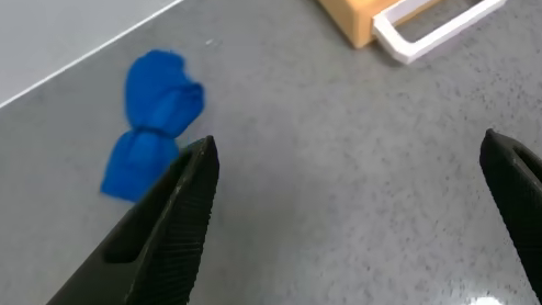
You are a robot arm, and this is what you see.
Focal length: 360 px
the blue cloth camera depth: 0.381 meters
